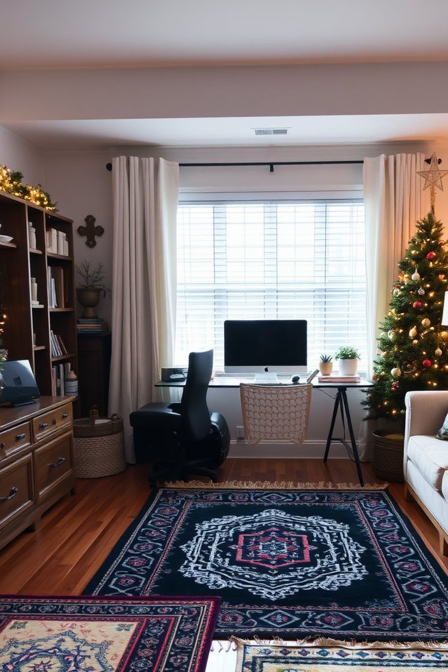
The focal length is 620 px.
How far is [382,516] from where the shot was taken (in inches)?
148

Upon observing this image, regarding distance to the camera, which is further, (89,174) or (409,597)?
(89,174)

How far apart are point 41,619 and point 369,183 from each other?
4087mm

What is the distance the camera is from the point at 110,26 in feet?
12.6

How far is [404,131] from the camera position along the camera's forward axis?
4.87m

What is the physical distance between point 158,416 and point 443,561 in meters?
2.29

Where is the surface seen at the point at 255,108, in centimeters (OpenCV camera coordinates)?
(22, -157, 444)

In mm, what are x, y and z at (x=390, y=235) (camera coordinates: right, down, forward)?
(1379, -826, 5108)

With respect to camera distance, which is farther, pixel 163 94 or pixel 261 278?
pixel 261 278

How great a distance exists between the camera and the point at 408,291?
15.5 feet

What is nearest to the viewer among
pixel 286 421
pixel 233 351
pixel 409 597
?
pixel 409 597

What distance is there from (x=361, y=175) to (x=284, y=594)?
370cm

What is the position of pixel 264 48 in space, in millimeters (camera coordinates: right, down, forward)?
(270, -1851, 4141)

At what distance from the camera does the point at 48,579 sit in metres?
3.01

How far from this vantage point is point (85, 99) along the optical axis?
14.9 ft

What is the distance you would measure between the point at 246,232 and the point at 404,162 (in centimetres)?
142

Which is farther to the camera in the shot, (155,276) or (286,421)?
(155,276)

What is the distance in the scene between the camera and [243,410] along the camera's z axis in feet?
14.5

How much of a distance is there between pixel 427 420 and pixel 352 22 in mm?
2487

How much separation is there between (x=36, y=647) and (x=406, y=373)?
10.5ft

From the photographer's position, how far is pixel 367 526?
3.58m

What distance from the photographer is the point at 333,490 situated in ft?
14.2

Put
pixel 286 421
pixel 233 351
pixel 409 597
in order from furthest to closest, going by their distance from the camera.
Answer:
pixel 233 351 → pixel 286 421 → pixel 409 597
